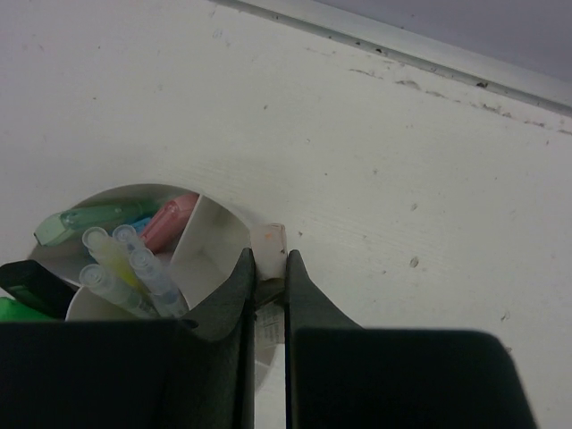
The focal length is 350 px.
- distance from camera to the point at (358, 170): 29.0 cm
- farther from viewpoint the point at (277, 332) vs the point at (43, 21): the point at (43, 21)
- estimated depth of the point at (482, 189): 29.2 cm
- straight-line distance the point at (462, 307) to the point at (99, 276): 26.8 cm
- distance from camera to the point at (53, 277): 18.0 cm
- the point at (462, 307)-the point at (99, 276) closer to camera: the point at (99, 276)
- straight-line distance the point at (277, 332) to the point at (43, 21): 32.8 cm
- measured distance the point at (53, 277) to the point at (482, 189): 31.2 cm
